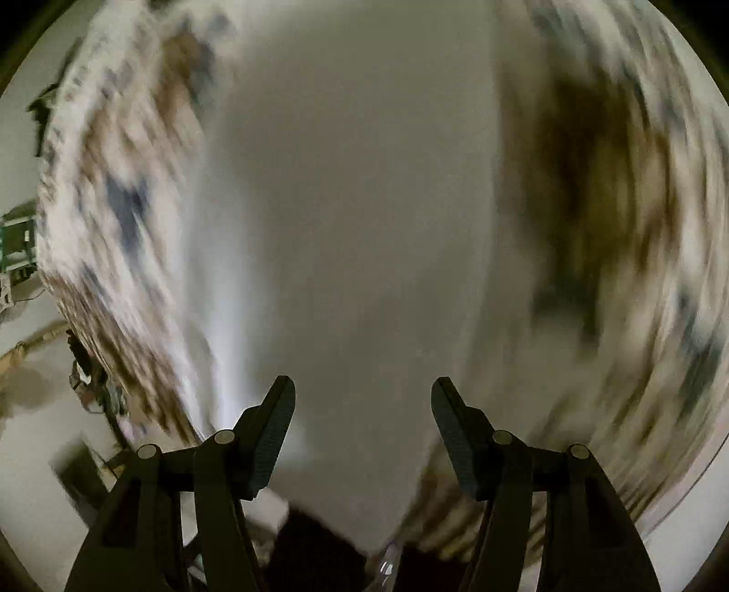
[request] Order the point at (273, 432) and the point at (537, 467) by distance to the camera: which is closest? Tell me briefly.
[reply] The point at (537, 467) is closer to the camera.
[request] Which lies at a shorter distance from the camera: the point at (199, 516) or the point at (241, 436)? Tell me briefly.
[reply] Going with the point at (199, 516).
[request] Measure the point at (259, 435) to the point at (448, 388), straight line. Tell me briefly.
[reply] It's about 6.5 cm.
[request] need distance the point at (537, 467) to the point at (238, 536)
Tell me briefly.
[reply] Straight line: 7.2 cm.
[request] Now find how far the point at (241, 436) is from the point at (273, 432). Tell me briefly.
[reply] Roughly 1.3 cm.
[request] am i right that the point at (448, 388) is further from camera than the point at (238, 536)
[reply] yes
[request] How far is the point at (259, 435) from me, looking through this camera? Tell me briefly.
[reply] About 7.8 cm from the camera.
